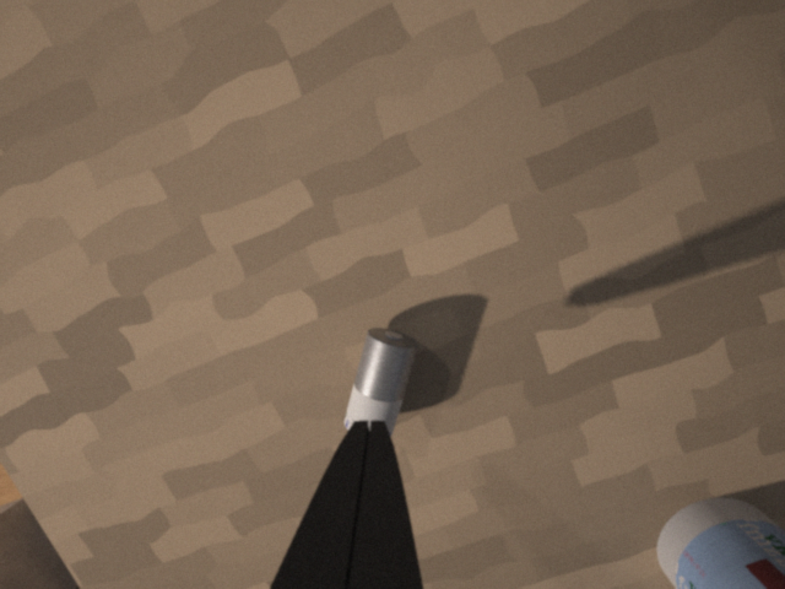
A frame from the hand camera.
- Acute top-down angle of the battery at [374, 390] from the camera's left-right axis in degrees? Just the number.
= 75
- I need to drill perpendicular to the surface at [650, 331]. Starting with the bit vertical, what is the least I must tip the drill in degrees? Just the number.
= 0
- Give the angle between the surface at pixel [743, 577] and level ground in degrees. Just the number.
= 90
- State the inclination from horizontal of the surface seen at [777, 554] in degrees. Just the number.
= 90
